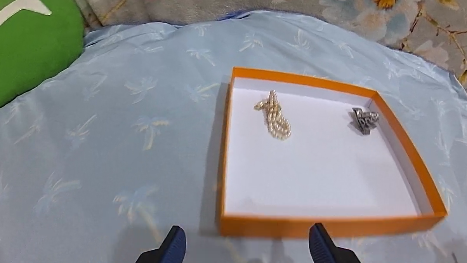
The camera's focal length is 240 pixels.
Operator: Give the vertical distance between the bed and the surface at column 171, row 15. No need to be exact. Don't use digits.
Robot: two inches
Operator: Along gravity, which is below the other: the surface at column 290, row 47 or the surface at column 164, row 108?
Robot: the surface at column 164, row 108
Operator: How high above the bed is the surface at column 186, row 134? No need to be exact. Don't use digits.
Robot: zero inches
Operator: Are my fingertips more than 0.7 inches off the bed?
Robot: yep
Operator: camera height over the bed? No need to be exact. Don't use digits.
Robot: six inches
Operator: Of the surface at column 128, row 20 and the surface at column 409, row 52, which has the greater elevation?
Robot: the surface at column 409, row 52
